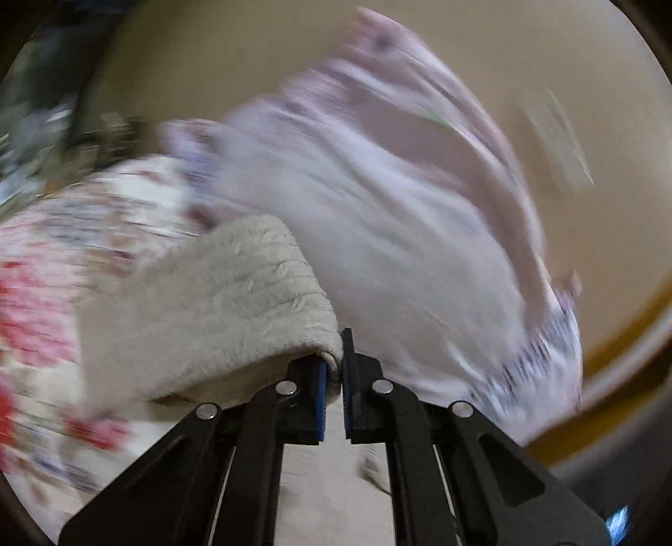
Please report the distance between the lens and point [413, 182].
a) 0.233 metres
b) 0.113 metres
a
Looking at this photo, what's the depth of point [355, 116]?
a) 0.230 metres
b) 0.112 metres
a
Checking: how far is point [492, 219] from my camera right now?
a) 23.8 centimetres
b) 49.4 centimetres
a
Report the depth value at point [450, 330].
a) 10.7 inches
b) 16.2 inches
a
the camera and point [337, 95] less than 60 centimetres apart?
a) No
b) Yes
b
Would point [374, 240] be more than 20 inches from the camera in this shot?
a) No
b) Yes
a
